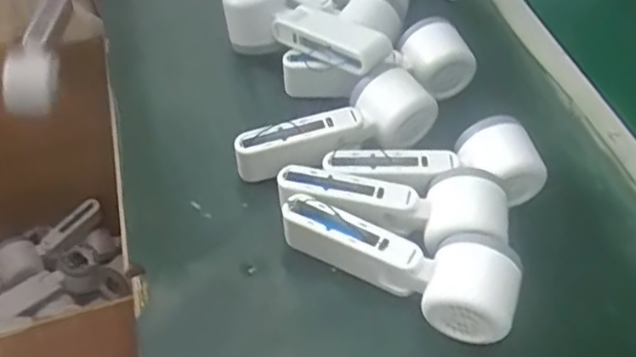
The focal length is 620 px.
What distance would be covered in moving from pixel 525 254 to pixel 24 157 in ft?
2.171

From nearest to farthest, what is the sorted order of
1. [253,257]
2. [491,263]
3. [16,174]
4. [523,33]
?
[491,263] < [253,257] < [523,33] < [16,174]

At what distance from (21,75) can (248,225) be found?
33.9cm

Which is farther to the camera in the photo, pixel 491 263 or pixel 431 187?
pixel 431 187

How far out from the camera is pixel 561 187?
0.489 m

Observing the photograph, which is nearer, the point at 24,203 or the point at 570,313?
the point at 570,313

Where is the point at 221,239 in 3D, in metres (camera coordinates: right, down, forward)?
(-0.073, 0.046, 0.467)

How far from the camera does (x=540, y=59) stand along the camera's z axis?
611 mm

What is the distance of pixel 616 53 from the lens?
25.33 inches

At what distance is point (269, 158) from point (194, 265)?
0.324 feet

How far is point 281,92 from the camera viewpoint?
0.565 metres

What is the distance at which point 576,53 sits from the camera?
2.092ft

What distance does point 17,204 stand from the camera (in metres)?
0.914

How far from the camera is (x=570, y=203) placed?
0.480 meters

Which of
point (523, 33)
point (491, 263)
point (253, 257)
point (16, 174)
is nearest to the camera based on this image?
point (491, 263)

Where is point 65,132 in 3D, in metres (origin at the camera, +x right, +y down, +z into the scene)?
(-0.331, -0.061, 0.804)

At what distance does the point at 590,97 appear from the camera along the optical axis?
590 millimetres

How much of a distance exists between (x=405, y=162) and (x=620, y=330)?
0.189 metres

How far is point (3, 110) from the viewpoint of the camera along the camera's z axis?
694 millimetres

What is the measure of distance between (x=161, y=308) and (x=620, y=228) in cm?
34.8

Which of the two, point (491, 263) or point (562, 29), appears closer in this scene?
point (491, 263)

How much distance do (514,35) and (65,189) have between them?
27.28 inches

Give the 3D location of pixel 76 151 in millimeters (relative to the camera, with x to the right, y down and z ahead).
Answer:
(-343, -38, 872)
